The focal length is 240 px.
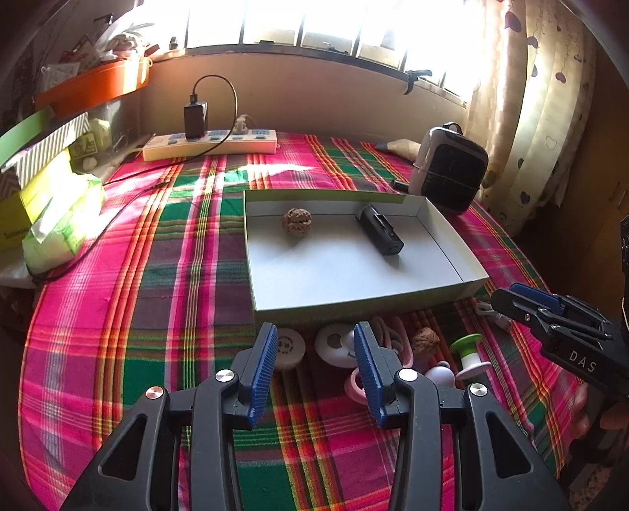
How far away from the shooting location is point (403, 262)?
25.5 centimetres

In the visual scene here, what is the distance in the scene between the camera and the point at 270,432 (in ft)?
0.419

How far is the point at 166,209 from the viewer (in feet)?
0.823

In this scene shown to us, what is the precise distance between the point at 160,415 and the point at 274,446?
9.8 centimetres

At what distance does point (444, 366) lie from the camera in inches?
6.58

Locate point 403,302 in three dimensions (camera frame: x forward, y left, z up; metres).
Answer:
(0.188, -0.073, -0.029)

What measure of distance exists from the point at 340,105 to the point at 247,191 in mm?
458

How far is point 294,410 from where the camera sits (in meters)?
0.141

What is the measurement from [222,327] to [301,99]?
1.848ft

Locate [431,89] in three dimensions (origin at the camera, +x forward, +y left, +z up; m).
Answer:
(0.492, -0.333, 0.509)

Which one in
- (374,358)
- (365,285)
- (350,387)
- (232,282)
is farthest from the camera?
(365,285)

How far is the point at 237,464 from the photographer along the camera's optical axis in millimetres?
108

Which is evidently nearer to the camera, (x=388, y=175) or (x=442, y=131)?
(x=442, y=131)

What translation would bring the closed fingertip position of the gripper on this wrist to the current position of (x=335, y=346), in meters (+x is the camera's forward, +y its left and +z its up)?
(0.026, -0.014, -0.018)

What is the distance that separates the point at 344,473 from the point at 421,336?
11.4 cm

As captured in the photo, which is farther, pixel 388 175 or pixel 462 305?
pixel 388 175

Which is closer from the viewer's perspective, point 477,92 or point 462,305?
point 462,305

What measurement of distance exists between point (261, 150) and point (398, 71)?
1.469ft

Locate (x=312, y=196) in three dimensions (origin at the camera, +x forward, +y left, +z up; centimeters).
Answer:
(26.3, 0.2, 7.9)

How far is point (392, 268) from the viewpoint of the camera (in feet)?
0.805

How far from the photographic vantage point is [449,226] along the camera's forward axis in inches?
10.54

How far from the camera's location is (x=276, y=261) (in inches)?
8.80

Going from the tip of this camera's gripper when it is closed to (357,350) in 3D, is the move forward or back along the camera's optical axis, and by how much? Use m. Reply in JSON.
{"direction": "back", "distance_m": 0.023}

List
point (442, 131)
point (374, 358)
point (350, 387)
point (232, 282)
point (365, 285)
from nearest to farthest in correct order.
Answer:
point (374, 358), point (350, 387), point (232, 282), point (365, 285), point (442, 131)

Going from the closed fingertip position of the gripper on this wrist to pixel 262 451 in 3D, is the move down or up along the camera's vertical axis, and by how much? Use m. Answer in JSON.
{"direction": "down", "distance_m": 0.081}

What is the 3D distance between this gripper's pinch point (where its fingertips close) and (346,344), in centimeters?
3.8

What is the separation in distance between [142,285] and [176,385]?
0.100 meters
